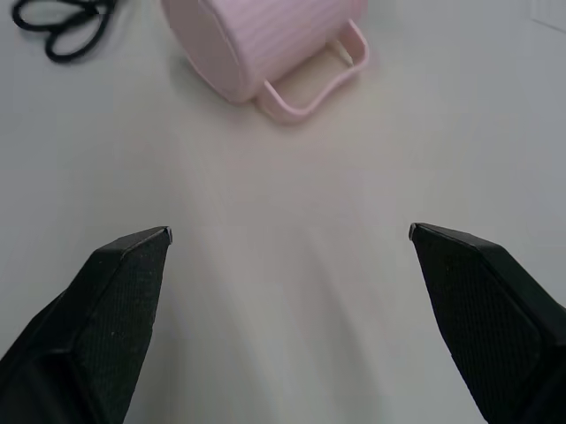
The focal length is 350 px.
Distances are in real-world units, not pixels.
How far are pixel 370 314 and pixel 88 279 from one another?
0.138 m

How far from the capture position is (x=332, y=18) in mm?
188

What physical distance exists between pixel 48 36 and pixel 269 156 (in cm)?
18.5

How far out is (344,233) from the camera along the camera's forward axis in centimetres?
18.9

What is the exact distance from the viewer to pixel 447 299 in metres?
0.082

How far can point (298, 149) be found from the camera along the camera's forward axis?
0.694ft

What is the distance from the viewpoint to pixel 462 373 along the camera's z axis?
0.247ft

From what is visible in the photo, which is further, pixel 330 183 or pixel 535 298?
pixel 330 183

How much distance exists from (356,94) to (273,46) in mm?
77

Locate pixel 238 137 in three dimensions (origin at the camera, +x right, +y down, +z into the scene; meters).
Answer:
(-0.025, -0.046, 0.214)

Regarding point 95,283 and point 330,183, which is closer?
point 95,283

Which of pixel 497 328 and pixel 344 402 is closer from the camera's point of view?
pixel 497 328

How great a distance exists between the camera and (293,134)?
0.216 metres

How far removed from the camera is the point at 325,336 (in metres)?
0.167

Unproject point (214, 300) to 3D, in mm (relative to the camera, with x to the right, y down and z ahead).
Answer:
(-31, 44, 172)

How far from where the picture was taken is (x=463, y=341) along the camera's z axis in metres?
0.075

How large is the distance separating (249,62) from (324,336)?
13.9cm

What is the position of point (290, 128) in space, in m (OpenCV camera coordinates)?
(0.008, -0.052, 0.218)

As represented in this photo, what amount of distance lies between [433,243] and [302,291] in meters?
0.097

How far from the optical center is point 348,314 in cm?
17.1
